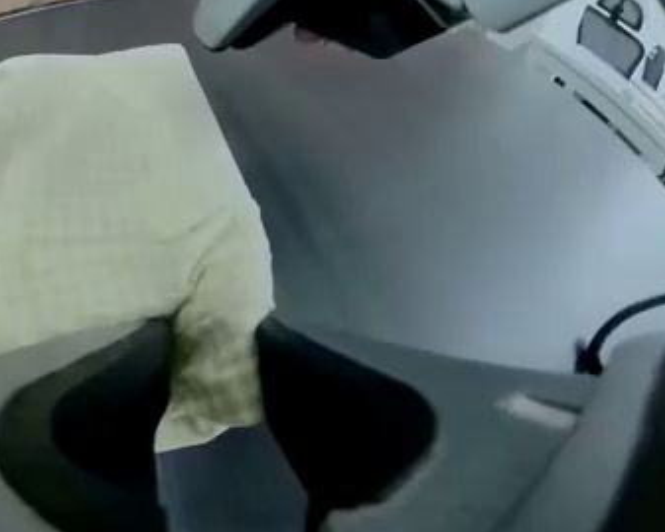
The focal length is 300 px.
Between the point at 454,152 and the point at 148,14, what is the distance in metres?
0.397

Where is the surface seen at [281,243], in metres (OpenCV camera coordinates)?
(-0.024, -0.010, 0.142)

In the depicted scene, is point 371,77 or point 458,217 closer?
point 458,217

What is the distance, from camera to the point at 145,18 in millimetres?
235

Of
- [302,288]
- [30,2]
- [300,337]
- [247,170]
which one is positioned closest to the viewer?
[300,337]

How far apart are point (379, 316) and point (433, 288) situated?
3.4 centimetres

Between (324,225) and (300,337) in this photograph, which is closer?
(300,337)

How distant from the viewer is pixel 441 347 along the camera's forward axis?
14.7cm

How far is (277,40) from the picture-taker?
0.263m

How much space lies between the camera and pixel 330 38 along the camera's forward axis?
136 mm

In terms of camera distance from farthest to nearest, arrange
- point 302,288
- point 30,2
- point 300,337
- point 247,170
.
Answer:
point 30,2 > point 247,170 > point 302,288 > point 300,337

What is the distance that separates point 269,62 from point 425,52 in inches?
8.79

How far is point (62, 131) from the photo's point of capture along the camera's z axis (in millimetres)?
92

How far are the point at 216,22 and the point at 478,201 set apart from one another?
191 mm

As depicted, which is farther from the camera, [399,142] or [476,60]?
[476,60]

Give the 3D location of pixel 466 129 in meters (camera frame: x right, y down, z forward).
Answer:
(0.123, -0.109, 0.251)

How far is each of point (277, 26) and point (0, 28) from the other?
0.472 m

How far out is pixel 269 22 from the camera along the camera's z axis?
117 millimetres

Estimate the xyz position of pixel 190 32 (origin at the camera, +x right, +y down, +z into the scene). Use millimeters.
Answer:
(-140, -258, 237)

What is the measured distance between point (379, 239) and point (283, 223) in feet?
0.166

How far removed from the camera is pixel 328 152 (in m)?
0.184

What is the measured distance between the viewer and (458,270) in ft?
0.555

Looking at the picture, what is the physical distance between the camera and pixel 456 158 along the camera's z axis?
0.222m
